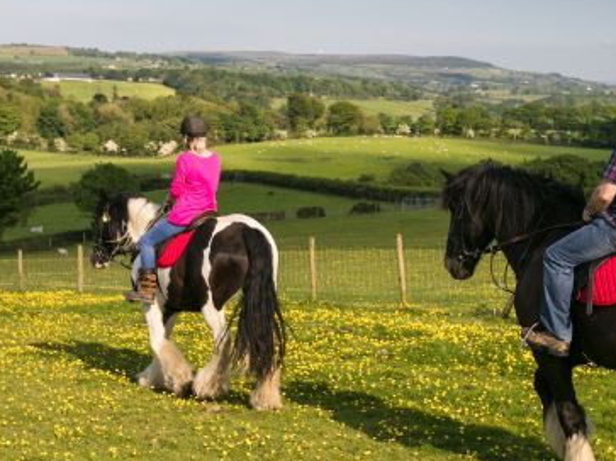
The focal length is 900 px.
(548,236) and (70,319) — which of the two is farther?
(70,319)

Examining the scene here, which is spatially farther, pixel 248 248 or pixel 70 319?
pixel 70 319

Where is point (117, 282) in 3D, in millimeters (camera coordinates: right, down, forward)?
(-8321, 2259, 39875)

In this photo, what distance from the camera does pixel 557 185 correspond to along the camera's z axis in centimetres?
969

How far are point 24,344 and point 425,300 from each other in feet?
48.8

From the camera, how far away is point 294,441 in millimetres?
10861

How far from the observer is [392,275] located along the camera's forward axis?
36.9m

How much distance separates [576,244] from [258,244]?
501 cm

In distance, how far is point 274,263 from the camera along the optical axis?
12434mm

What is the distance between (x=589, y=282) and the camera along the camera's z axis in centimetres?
857

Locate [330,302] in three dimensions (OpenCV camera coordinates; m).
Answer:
(0.66, 2.12, 26.58)

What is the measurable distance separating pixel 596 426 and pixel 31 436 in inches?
281

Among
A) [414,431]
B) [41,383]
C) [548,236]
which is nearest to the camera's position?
[548,236]

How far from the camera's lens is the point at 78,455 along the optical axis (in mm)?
10376

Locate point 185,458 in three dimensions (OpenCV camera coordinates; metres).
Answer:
(-1.36, 2.56, 10.24)

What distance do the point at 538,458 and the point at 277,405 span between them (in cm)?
370

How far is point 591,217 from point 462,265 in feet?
6.17

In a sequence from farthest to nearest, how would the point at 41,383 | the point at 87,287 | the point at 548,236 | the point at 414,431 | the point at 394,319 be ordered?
1. the point at 87,287
2. the point at 394,319
3. the point at 41,383
4. the point at 414,431
5. the point at 548,236

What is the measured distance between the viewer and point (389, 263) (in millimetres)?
40077

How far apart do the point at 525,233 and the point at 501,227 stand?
259mm

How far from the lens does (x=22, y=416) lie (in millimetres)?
12080

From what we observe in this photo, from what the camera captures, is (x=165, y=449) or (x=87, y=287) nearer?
(x=165, y=449)

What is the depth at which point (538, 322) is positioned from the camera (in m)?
9.09
